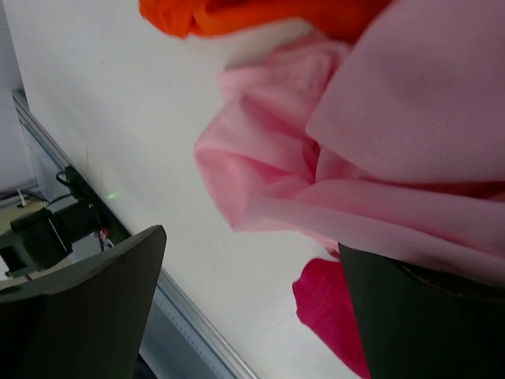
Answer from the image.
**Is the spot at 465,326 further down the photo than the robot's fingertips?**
yes

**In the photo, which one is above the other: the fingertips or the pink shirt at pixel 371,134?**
the pink shirt at pixel 371,134

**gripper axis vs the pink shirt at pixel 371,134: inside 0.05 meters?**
no

